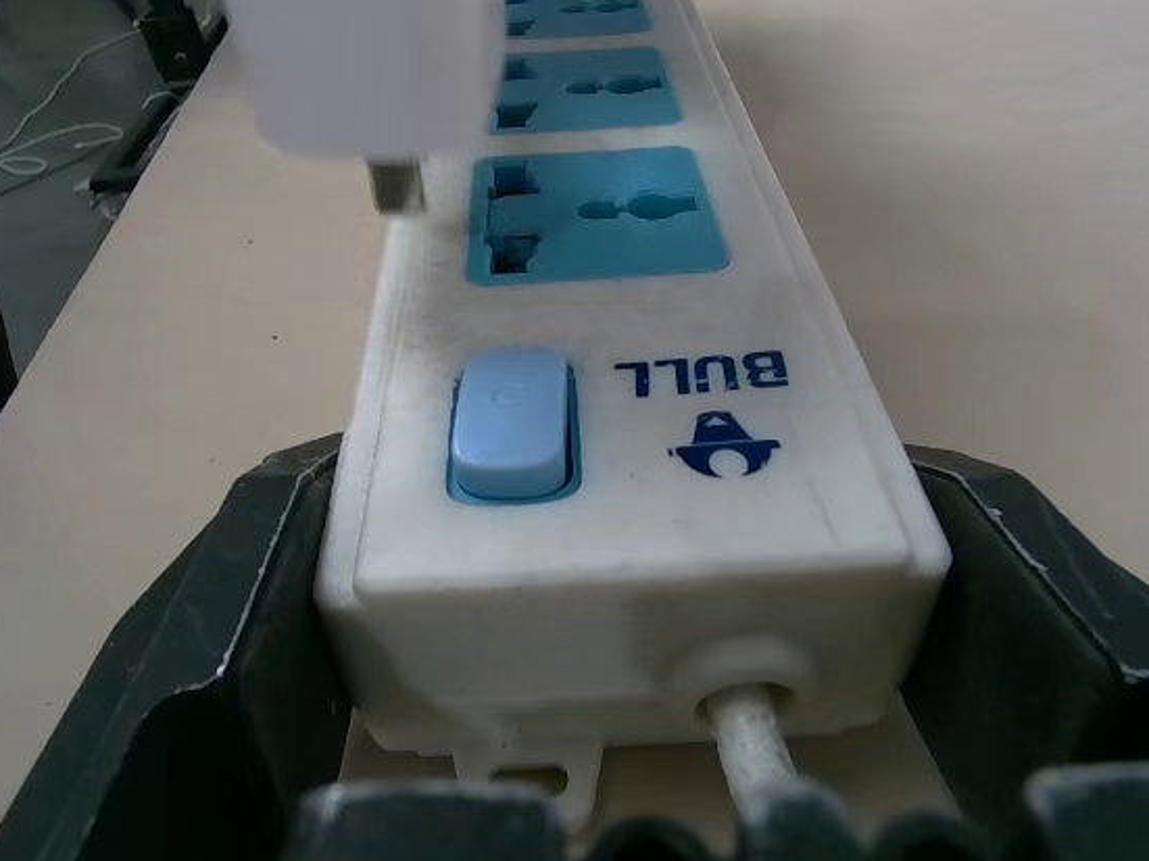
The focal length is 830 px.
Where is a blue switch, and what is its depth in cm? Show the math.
Location: (509, 455)
Edges: (453, 424), (570, 424)
Apparent size = 570 − 453 = 117 px
Physical size ≈ 1.1 cm
Depth = focal length × physical size / apparent size = 830 × 1.1 / 117 = 7.8 cm
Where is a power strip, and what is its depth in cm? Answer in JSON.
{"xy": [626, 497], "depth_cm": 7.3}
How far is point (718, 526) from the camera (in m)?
0.07
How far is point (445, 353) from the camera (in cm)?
8.8
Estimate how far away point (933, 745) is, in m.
0.07
